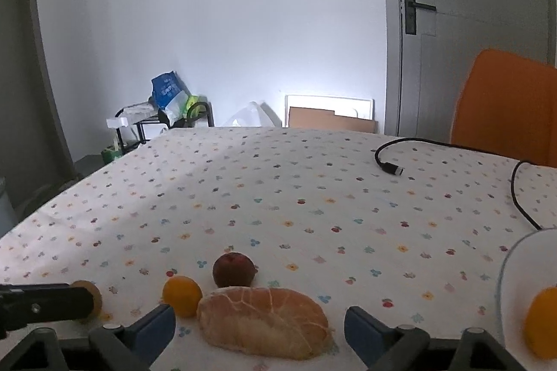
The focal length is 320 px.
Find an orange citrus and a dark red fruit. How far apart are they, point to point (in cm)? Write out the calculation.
Orange citrus: at (182, 295), depth ≈ 17.7 cm
Dark red fruit: at (233, 270), depth ≈ 19.2 cm
Offset in the image plane ≈ 3.2 cm
Depth offset = 19.2 − 17.7 = 1.5 cm
Distance = √(offset in the image plane² + depth offset²) = √(3.2² + 1.5²) = 3.5 cm
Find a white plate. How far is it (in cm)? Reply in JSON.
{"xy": [515, 259], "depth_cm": 14.1}
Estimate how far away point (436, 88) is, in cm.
124.4
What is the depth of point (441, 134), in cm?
136.0
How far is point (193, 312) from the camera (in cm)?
17.9
